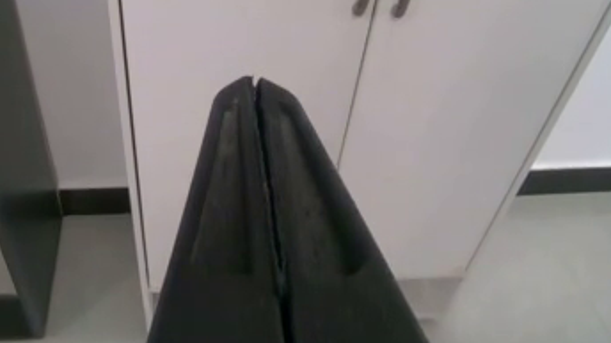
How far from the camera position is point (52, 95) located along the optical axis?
3.004 ft

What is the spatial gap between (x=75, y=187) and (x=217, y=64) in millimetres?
615

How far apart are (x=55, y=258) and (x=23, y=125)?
311mm

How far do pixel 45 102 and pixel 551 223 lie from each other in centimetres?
100.9

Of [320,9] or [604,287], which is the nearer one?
[320,9]

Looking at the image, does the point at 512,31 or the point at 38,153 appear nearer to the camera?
the point at 512,31

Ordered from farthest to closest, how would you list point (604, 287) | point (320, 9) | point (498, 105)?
point (604, 287) → point (498, 105) → point (320, 9)

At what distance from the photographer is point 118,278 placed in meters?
1.034

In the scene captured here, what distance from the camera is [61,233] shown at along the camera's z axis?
1069mm

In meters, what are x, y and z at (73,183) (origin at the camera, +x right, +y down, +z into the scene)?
(-0.450, 0.027, 1.070)

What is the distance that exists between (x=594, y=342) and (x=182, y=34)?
0.937m

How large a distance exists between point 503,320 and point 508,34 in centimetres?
63.4

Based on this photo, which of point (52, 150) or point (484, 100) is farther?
point (52, 150)

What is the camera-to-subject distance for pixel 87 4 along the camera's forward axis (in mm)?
809

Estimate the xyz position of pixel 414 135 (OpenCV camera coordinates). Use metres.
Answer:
(0.129, -0.044, 0.733)

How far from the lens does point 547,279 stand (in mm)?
1182

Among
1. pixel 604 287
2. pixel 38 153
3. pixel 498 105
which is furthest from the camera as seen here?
pixel 604 287

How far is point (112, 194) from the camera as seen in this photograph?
1097mm

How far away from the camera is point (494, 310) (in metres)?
1.123

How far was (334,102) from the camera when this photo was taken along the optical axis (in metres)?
0.666

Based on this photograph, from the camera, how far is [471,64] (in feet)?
2.186

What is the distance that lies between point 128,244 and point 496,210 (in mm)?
640

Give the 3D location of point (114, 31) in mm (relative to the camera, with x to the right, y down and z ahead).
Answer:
(-187, -137, 535)
